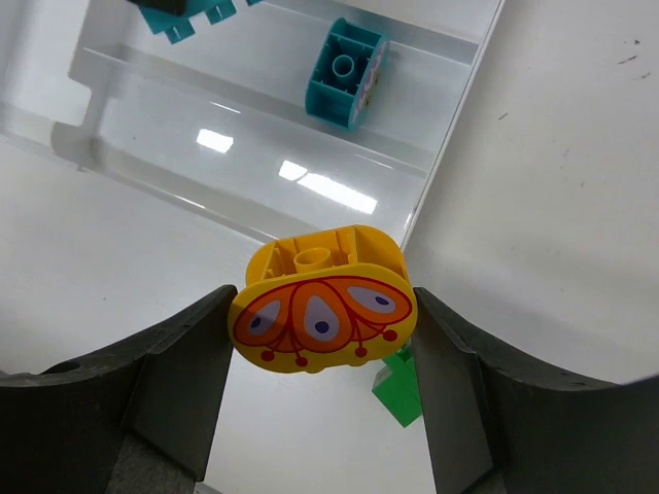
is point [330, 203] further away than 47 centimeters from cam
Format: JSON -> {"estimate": false}
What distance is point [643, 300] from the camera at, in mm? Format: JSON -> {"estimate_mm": 255}
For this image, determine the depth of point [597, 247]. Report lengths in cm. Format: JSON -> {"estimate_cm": 25.9}
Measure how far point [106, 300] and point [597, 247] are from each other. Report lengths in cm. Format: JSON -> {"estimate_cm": 36.9}
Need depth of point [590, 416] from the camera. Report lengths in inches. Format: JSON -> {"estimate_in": 1.8}
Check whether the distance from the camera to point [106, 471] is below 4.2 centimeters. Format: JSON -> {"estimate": false}
